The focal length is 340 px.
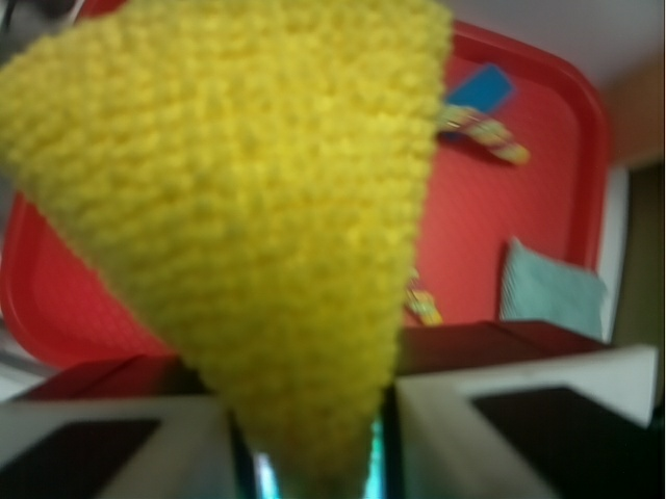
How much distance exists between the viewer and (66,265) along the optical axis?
9.54 inches

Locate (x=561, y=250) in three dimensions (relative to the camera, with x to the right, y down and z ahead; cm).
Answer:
(20.2, -0.4, 27.2)

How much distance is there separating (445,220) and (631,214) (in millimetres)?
186

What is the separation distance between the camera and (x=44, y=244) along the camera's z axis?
0.793ft

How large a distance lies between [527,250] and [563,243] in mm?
40

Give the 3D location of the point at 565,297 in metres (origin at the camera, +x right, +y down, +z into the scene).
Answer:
(0.197, 0.034, 0.261)

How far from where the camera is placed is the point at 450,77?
0.279 metres

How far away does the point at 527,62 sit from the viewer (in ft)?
0.884

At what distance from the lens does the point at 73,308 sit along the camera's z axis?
0.239 m

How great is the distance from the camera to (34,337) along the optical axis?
22.2cm

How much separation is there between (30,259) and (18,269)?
1.2 cm

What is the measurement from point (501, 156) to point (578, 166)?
7.9 cm

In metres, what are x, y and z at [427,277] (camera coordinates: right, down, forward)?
(0.084, 0.017, 0.258)

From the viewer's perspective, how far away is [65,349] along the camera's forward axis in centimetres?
22.6

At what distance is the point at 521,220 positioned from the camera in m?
0.268

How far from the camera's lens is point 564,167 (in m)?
0.276

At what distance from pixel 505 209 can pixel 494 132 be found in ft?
0.199

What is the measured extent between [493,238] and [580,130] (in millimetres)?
136
